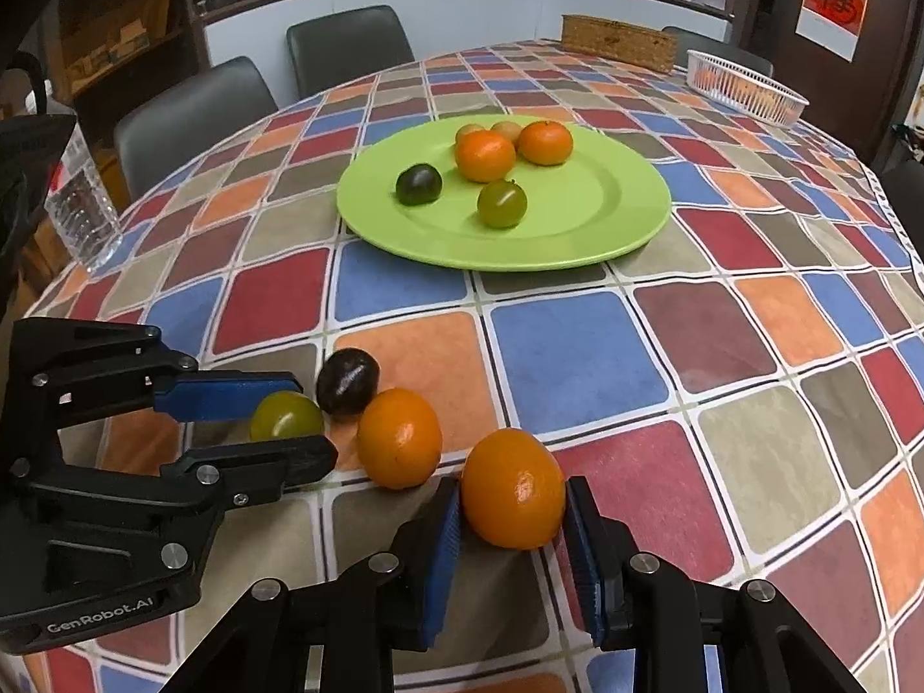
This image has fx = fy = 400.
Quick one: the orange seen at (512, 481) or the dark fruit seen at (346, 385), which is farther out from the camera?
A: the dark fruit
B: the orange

A

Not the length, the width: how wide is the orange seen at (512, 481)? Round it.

3 cm

